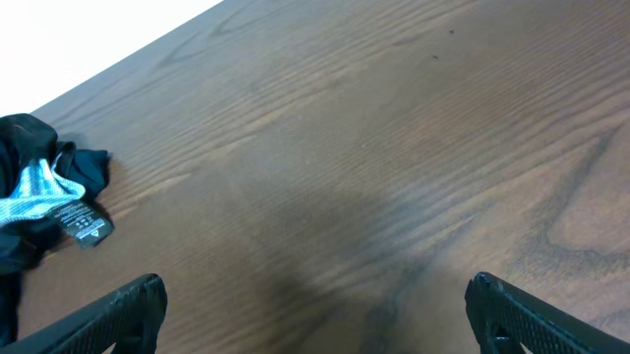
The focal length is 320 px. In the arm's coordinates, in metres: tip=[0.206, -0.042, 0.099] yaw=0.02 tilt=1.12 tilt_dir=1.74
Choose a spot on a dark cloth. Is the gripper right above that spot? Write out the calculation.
Dark cloth: at (30, 143)
Going straight down, the gripper lands at: (374, 347)
Gap right in the picture ~ -0.315 m
Gap up in the picture ~ 0.186 m
Picture right, in the arm's axes = (cos(yaw), sin(yaw)) = (cos(0.02), sin(0.02)) = (1.000, 0.020)
Picture up, in the arm's axes = (-sin(yaw), cos(yaw)) = (-0.020, 1.000)
Move = gap right * picture right + gap up * picture up = -0.315 * (1.000, 0.020) + 0.186 * (-0.020, 1.000) = (-0.319, 0.180) m
Target = tip + move = (0.206, -0.042) + (-0.319, 0.180) = (-0.113, 0.138) m
Distance to move = sqrt((-0.319)**2 + 0.180**2) = 0.366 m
Lined up (within 0.02 m)? 0.366 >= 0.02, so no
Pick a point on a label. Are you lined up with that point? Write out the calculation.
Label: at (84, 224)
Going straight down, the gripper lands at: (374, 347)
Gap right in the picture ~ -0.249 m
Gap up in the picture ~ 0.106 m
Picture right, in the arm's axes = (cos(yaw), sin(yaw)) = (cos(0.02), sin(0.02)) = (1.000, 0.020)
Picture up, in the arm's axes = (-sin(yaw), cos(yaw)) = (-0.020, 1.000)
Move = gap right * picture right + gap up * picture up = -0.249 * (1.000, 0.020) + 0.106 * (-0.020, 1.000) = (-0.251, 0.101) m
Target = tip + move = (0.206, -0.042) + (-0.251, 0.101) = (-0.045, 0.059) m
Distance to move = sqrt((-0.251)**2 + 0.101**2) = 0.271 m
Lined up (within 0.02 m)? 0.271 >= 0.02, so no
